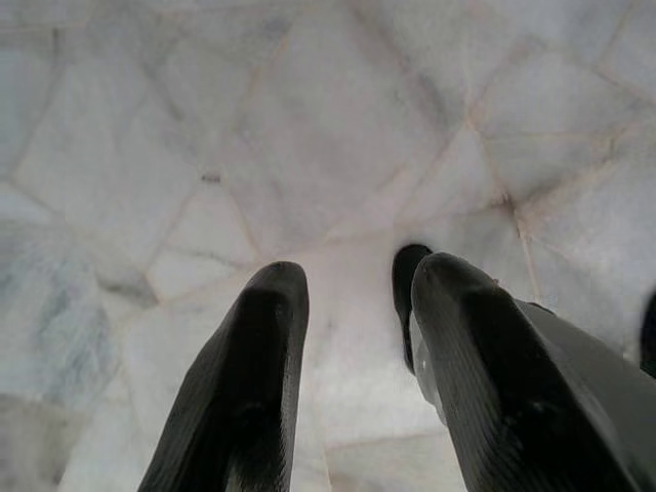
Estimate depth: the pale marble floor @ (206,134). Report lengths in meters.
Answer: 0.695 meters
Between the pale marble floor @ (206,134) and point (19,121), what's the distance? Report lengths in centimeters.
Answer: 41.3 centimeters
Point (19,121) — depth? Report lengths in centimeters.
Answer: 80.3 centimeters
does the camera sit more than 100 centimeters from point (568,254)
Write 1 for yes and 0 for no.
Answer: 0
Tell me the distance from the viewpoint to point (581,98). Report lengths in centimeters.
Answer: 61.3 centimeters
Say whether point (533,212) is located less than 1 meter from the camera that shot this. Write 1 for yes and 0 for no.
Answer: 1
